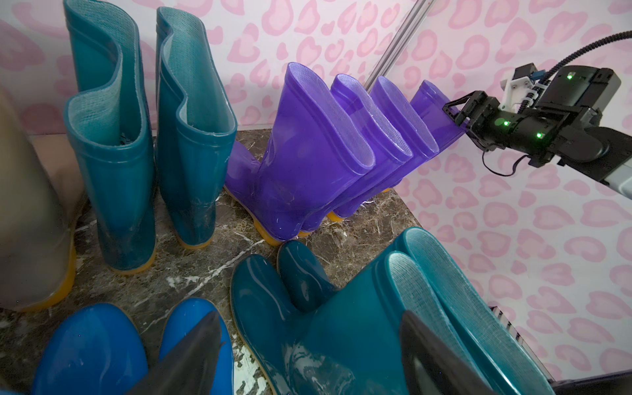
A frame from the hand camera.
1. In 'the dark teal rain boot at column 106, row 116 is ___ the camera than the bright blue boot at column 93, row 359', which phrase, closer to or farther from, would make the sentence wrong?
Farther from.
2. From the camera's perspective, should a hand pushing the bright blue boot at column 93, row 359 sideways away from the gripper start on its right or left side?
Right.
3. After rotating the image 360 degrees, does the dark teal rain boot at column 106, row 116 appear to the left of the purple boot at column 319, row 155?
Yes.
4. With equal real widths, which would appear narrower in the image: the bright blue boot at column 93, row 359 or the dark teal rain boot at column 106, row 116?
The bright blue boot.
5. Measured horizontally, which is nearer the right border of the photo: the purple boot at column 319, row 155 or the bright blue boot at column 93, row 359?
The purple boot.
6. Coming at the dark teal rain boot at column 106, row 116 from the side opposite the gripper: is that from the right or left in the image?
Left.
